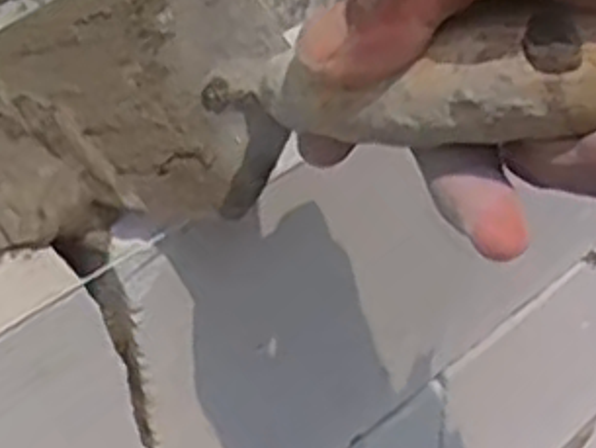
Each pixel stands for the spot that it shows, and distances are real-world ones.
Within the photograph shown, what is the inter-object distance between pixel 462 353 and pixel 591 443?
311 mm

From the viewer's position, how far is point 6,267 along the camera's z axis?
36.2 centimetres

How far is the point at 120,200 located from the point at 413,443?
0.30m

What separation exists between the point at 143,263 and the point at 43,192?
0.140 feet

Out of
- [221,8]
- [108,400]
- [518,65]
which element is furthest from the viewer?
[108,400]

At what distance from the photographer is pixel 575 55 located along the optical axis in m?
0.24

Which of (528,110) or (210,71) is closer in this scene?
(528,110)

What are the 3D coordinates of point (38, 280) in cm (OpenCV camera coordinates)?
(-8.4, 1.8, 35.8)

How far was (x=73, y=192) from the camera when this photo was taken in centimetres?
36.5

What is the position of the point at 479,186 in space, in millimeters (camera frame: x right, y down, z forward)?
(44, -9, 266)

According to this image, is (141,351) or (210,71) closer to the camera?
(210,71)

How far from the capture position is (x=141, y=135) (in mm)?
360

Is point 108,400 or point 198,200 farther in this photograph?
point 108,400

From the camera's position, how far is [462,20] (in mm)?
254

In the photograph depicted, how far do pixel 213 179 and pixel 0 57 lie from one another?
0.09m

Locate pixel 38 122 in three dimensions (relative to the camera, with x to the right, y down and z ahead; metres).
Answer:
(-0.087, -0.034, 0.371)

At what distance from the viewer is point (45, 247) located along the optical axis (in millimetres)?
365

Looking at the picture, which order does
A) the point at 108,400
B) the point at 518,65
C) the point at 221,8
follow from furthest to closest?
1. the point at 108,400
2. the point at 221,8
3. the point at 518,65

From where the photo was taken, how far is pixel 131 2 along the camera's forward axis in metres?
0.35

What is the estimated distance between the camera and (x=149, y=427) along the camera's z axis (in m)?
0.43

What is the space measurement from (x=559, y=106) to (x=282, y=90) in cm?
7.5

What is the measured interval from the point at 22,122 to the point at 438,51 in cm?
17.3

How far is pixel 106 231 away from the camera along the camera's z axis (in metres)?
0.38
